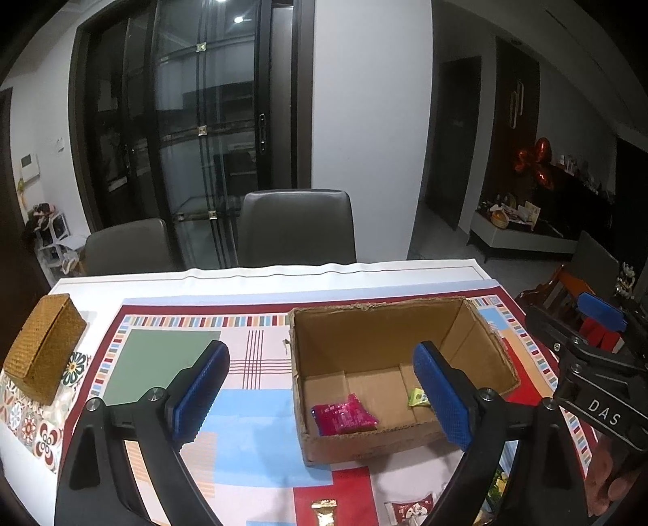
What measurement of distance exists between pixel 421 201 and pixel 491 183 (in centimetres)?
135.7

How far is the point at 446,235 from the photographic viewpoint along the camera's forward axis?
2469 millimetres

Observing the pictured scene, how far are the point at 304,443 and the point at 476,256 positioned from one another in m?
2.508

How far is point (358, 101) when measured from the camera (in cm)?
95.0

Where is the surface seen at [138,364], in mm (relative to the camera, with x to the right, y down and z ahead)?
(-337, 165, 346)

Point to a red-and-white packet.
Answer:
(409, 512)

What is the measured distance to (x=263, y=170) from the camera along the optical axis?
1.211 metres

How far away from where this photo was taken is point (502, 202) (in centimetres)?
189.3

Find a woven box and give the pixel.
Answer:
(45,348)

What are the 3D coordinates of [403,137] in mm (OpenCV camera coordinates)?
(410, -687, 1063)

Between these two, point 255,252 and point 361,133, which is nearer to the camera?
point 255,252

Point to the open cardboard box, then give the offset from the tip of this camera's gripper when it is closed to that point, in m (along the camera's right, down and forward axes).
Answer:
(478,344), offset (0.201, 0.054, 0.133)

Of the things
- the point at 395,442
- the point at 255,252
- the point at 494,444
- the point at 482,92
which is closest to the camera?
the point at 494,444

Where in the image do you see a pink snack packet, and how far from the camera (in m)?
(344, 415), 0.271 m

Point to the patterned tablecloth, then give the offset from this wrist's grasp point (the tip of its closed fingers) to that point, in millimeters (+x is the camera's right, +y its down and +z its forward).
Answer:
(170,356), offset (-272, 113, 243)

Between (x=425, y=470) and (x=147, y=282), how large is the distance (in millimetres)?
716

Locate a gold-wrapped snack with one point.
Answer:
(324, 512)

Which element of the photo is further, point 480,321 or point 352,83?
point 352,83

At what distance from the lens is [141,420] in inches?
2.17

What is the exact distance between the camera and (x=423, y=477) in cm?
22.4

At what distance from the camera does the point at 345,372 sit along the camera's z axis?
1.172 feet

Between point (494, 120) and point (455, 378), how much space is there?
8.488 ft

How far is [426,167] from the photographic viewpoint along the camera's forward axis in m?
3.005
